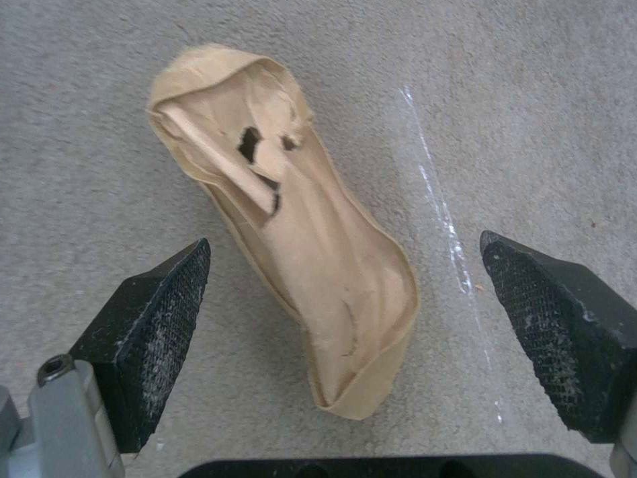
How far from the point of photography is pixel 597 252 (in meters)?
0.33

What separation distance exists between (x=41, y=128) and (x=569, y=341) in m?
0.26

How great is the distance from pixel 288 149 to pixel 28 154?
0.508ft

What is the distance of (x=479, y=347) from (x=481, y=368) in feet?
0.04

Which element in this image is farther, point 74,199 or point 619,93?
point 619,93

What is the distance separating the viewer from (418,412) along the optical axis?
0.25 metres

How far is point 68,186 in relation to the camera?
7.62 inches

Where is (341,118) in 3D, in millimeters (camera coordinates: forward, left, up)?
(250, -18, 69)

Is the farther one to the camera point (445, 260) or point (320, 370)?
point (445, 260)

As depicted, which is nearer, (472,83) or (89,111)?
(89,111)

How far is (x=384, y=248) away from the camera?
17.4cm

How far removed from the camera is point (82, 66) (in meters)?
0.20

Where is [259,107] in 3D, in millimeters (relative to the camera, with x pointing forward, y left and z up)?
(173, 31, 52)

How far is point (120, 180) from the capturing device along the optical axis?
7.97 inches

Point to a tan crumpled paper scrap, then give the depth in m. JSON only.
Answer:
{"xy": [290, 224], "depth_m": 0.155}

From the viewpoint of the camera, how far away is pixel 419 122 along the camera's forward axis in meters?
0.27

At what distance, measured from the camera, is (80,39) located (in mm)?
202

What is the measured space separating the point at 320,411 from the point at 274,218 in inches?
4.94
